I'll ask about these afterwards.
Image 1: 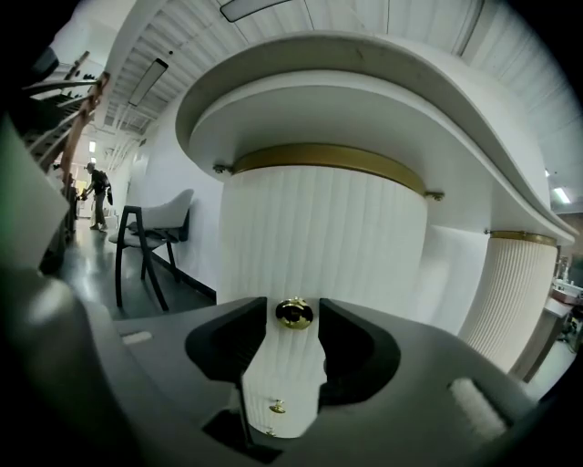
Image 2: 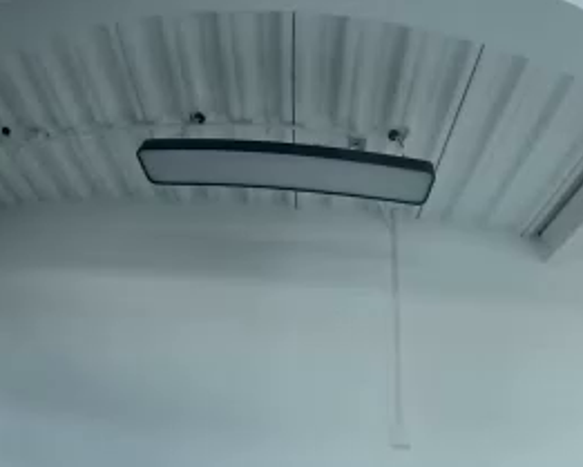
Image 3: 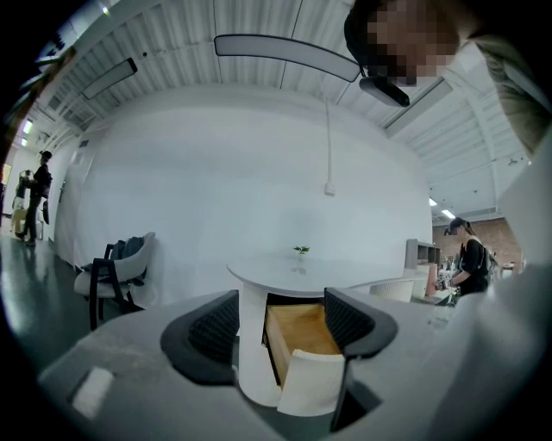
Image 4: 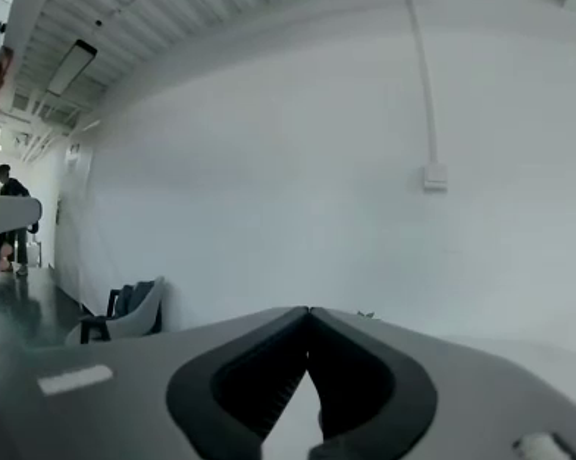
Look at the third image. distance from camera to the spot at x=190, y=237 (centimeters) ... 82.6
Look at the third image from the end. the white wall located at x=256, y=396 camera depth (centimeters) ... 135.9
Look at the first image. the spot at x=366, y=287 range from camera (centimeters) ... 9.8
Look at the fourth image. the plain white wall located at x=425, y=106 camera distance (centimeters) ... 68.7
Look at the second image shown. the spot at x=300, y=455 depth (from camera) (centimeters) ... 118.5
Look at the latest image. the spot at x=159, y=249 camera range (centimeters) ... 129.7
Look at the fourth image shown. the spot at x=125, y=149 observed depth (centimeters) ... 158.2
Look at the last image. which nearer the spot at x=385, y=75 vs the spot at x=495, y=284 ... spot at x=495, y=284
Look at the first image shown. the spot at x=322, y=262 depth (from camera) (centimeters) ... 9.9
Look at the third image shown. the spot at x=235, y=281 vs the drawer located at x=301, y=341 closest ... drawer located at x=301, y=341
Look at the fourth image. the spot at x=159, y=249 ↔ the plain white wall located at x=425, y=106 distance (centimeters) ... 158.6
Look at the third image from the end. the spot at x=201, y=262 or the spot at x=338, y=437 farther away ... spot at x=201, y=262
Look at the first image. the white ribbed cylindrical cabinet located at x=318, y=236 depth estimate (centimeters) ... 9.9
